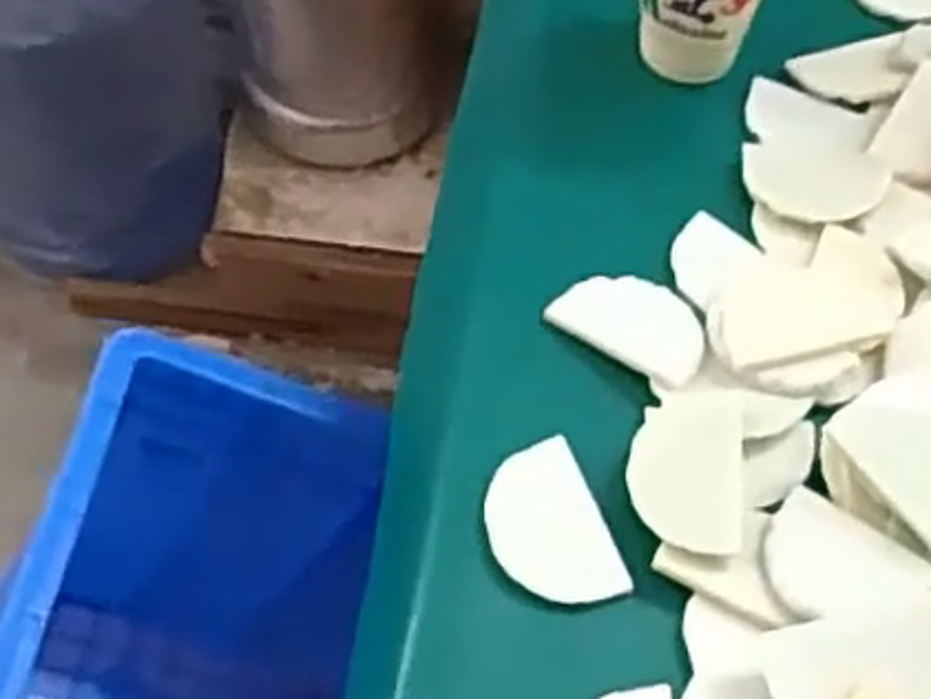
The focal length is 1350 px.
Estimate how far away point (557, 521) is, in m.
0.516
